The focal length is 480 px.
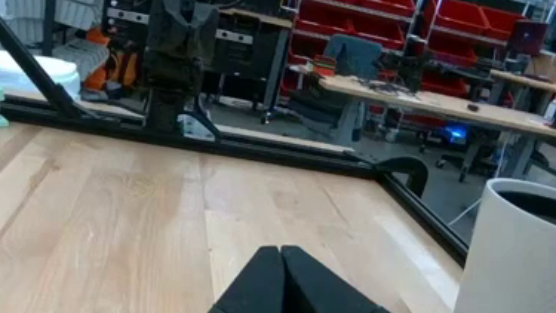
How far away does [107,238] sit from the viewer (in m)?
0.439

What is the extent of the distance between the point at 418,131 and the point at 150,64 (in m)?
4.509

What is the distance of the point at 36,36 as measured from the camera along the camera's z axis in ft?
8.308

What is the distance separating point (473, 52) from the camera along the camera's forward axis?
5.117 metres

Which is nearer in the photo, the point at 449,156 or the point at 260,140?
the point at 260,140

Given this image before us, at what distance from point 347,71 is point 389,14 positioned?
166.7cm

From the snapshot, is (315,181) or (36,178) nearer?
(36,178)

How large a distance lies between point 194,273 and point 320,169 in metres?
0.411

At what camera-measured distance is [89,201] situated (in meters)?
0.500

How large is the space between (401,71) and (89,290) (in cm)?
306.4

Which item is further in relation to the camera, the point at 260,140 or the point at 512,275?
the point at 260,140

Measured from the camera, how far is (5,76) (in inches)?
78.13

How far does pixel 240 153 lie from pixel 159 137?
0.130 meters

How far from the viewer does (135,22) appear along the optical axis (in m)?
0.567

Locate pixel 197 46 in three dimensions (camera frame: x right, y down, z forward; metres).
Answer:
(-0.092, -0.123, 0.543)

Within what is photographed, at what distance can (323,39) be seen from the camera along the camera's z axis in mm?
4741

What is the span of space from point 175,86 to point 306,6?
422.5 centimetres

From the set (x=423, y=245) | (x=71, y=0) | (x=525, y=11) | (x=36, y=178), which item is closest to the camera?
(x=36, y=178)

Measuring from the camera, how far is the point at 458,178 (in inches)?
171.02

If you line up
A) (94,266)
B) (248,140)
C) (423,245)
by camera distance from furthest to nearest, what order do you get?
(248,140)
(423,245)
(94,266)

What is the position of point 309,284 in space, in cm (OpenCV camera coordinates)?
(0.5, 2.3, 8.5)

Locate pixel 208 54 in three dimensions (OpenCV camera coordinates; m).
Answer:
(-0.083, -0.119, 0.561)

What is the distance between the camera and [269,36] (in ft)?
14.954
